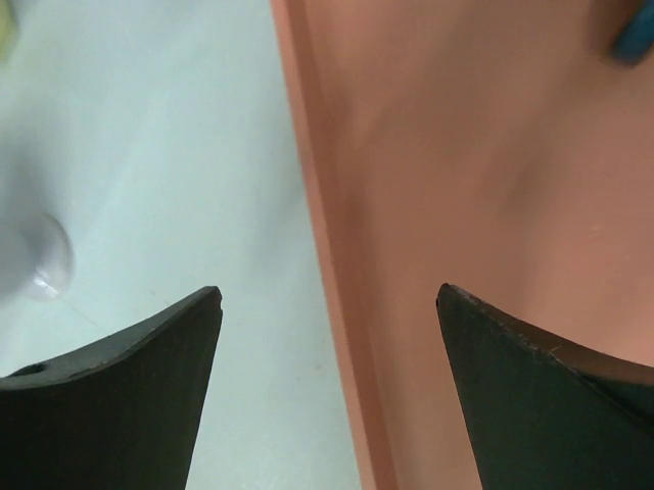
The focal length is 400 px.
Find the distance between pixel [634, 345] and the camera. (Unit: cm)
approximately 16.6 cm
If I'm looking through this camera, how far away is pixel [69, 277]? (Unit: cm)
approximately 29.6 cm
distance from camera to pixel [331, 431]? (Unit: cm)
approximately 22.8 cm
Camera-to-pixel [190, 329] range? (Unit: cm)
approximately 11.7 cm
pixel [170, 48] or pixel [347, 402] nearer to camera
pixel [347, 402]
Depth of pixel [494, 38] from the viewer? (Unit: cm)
approximately 18.1 cm
